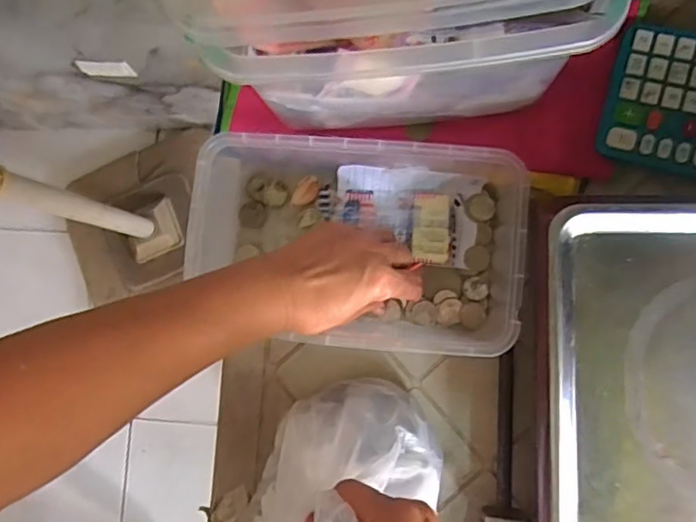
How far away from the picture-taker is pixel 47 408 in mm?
299

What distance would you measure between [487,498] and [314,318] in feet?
0.714

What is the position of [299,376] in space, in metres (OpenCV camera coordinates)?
(-0.042, 0.101, 0.516)

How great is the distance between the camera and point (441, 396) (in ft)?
1.653

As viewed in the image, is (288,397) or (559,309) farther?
(288,397)

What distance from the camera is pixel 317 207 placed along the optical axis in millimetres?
521

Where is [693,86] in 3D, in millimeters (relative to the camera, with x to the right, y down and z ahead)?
(284, -143, 466)

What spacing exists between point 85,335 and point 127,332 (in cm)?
2.2

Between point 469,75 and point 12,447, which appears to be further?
point 469,75

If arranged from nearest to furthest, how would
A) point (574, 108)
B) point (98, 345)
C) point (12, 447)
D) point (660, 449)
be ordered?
point (12, 447) → point (98, 345) → point (660, 449) → point (574, 108)

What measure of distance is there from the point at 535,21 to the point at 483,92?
0.107m

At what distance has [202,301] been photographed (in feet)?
1.223

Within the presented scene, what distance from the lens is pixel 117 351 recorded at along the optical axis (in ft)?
1.085

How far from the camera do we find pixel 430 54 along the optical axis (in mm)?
360

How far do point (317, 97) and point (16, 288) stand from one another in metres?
1.254

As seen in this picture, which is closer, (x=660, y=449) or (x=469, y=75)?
(x=660, y=449)

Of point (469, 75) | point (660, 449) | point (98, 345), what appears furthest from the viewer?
point (469, 75)

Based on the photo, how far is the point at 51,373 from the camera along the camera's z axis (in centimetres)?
30.6

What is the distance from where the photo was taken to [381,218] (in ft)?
1.690

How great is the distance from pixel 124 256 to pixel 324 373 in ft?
2.800

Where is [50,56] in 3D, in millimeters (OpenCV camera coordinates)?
(-471, -325, 929)

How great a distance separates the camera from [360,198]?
0.518 m

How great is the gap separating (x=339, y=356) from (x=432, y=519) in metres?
0.200
